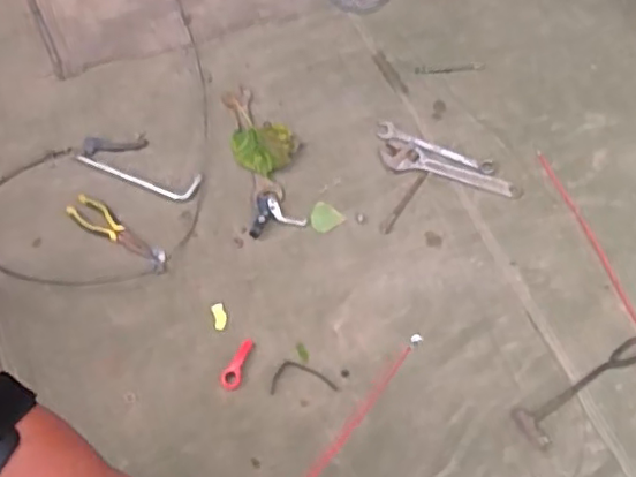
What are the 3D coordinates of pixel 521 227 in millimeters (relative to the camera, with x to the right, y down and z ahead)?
(394, -21, 1354)

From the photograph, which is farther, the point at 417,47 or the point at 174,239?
the point at 417,47

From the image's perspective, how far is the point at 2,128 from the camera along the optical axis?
137.3 cm

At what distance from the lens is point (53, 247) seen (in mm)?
1285

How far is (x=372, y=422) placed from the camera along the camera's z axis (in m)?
1.199

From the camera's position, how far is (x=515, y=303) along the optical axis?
4.250 feet

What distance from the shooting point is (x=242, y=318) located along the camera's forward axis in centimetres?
126.1

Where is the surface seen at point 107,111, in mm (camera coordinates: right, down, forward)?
(-416, -253, 1397)

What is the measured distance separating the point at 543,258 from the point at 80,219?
0.866 meters

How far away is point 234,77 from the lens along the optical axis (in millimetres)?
1430

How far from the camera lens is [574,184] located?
54.70 inches

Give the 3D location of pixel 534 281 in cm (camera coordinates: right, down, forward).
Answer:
(40.3, 8.0, 130.7)

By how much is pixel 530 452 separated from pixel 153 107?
0.956m

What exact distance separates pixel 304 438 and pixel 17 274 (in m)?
0.583

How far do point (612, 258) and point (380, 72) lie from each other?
1.964 ft

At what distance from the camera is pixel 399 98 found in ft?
4.758

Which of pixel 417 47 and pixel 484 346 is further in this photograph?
pixel 417 47

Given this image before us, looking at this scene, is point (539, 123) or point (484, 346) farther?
point (539, 123)

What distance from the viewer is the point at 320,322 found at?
49.39 inches

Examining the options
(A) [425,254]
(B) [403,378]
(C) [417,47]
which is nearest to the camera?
(B) [403,378]

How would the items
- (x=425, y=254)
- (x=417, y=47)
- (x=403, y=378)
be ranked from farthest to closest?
1. (x=417, y=47)
2. (x=425, y=254)
3. (x=403, y=378)

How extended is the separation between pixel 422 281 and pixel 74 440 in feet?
3.491

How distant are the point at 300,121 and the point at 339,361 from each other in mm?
484
